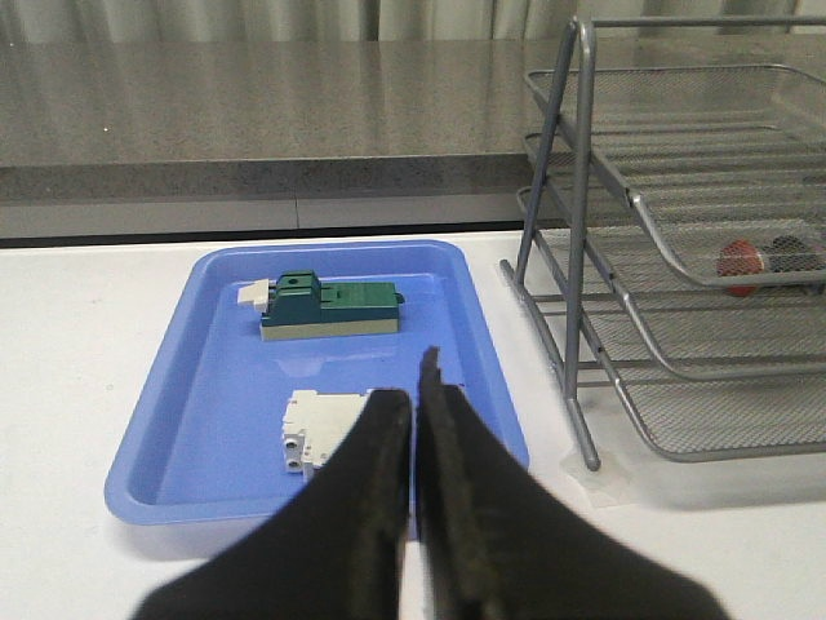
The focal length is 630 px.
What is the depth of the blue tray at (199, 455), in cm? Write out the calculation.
Actual size ≈ 26.7 cm
Edge pixels: (138, 403), (488, 334)
Size in the image = √((488 − 138)² + (403 − 334)²) = 357 px
Depth = focal length × actual size ÷ size in the image = 630 × 26.7 ÷ 357 = 47.1 cm
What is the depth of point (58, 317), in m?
0.588
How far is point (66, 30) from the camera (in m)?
1.174
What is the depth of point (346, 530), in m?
0.072
